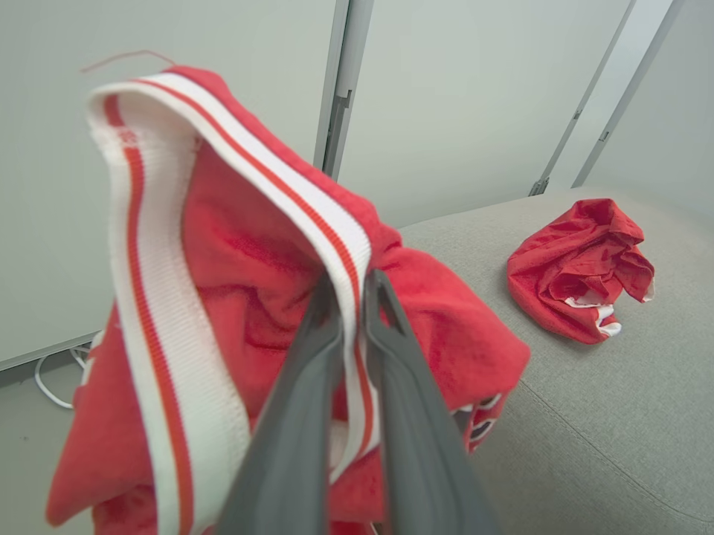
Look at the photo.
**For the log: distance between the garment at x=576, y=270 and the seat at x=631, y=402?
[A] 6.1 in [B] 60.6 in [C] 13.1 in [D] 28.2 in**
[A] 6.1 in

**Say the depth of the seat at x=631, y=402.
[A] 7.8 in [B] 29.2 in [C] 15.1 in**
[C] 15.1 in

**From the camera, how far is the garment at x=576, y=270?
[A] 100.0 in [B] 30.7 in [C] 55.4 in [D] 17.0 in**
[D] 17.0 in

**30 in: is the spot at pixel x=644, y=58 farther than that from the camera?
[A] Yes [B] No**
[A] Yes

